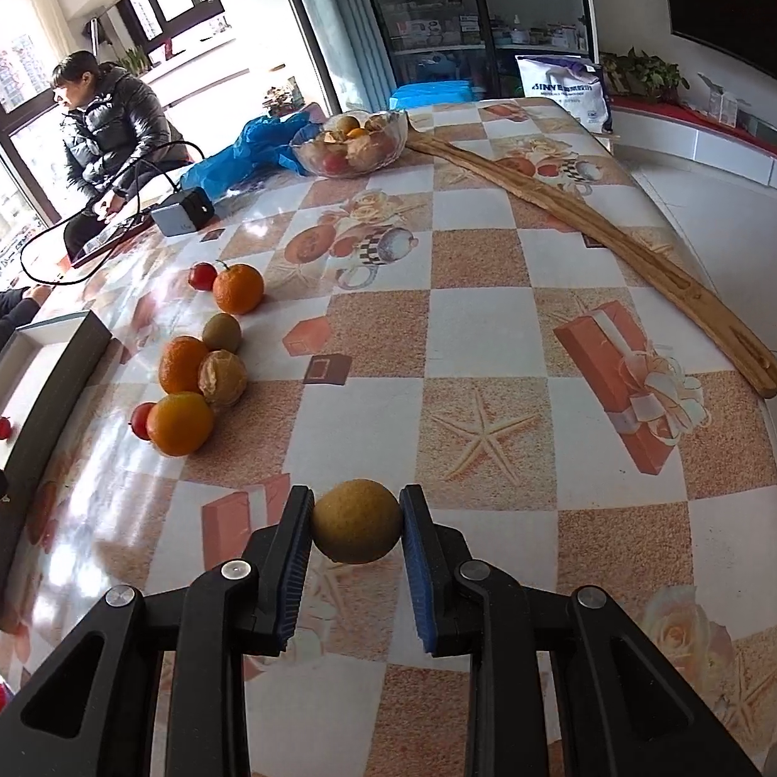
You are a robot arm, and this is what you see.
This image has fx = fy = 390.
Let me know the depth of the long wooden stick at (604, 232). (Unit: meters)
approximately 0.201 m
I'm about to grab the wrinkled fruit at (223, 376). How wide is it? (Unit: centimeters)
approximately 2.8 cm
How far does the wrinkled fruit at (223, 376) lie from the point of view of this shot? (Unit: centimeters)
approximately 19.8 cm
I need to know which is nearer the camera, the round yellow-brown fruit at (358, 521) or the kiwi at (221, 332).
the round yellow-brown fruit
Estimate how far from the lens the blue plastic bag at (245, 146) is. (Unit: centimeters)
approximately 37.8 cm
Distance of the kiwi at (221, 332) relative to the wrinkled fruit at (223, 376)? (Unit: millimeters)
approximately 40 mm
